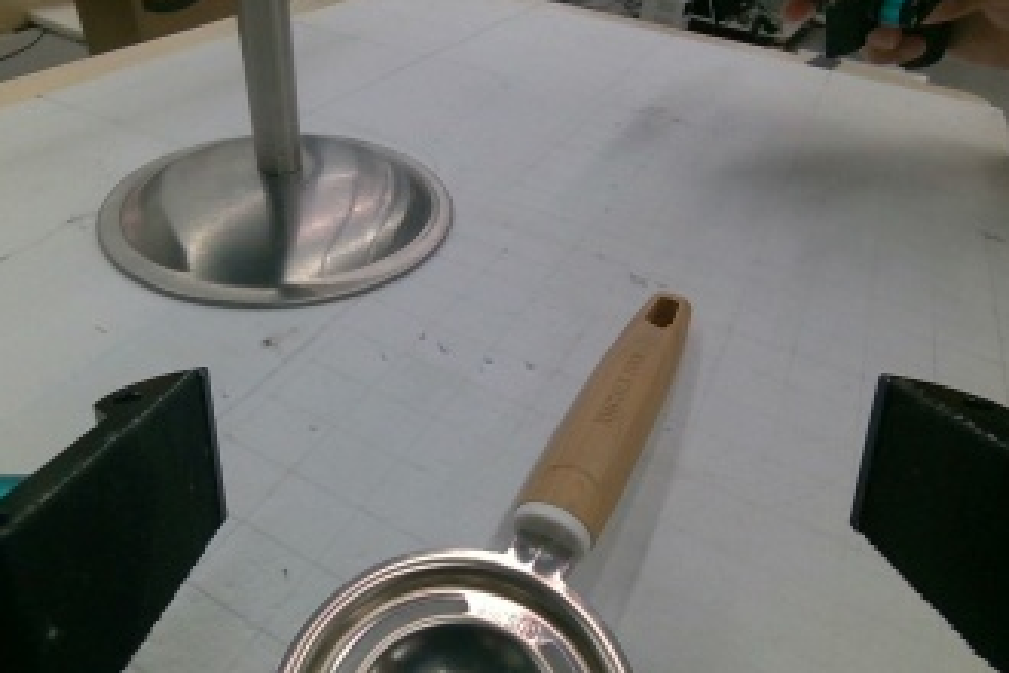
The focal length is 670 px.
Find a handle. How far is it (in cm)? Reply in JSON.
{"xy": [573, 490], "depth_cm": 16.3}
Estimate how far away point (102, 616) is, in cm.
6.7
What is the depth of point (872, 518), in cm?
9.2
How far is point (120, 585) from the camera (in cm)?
7.1
